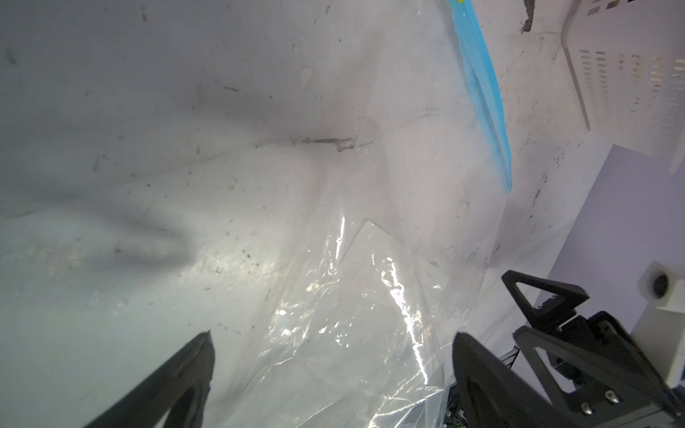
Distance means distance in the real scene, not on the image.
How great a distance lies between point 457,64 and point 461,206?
12.6cm

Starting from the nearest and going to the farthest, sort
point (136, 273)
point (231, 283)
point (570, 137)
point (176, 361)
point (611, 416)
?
1. point (176, 361)
2. point (136, 273)
3. point (231, 283)
4. point (611, 416)
5. point (570, 137)

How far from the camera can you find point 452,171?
21.9 centimetres

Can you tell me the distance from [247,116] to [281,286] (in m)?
0.095

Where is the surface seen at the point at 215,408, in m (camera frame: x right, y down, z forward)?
(-0.078, 0.118, 0.154)

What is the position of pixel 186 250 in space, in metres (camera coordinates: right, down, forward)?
(-0.072, 0.018, 0.116)

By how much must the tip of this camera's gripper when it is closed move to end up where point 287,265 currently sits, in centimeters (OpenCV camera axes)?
(-3.0, -1.9, 5.6)

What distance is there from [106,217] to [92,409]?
9.2cm

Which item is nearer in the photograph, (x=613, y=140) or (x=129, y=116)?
(x=129, y=116)

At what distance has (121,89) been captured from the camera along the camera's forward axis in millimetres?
87

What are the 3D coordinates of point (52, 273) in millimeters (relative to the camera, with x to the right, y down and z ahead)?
(-109, 22, 92)

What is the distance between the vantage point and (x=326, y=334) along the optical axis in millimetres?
191

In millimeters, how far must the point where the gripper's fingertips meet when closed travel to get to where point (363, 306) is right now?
117

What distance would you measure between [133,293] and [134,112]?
74 mm

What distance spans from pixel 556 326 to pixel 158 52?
41.9cm

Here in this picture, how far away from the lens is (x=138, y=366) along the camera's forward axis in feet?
0.395

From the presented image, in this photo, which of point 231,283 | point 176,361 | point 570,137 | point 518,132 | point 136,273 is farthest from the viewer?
point 570,137

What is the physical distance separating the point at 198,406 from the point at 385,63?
0.580ft

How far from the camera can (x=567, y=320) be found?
281 millimetres

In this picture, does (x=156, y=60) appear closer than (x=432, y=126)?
Yes

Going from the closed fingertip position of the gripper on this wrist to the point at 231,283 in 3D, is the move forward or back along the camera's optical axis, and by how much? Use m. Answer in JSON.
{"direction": "forward", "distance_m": 0.040}

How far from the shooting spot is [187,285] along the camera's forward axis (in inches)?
4.77

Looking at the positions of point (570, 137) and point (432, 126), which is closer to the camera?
point (432, 126)

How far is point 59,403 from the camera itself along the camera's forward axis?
106 millimetres

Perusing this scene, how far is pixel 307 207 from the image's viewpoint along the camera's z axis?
0.145 m

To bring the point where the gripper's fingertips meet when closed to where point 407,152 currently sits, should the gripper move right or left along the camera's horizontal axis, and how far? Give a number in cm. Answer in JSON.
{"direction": "right", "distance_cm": 5.3}

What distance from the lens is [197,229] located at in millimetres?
116
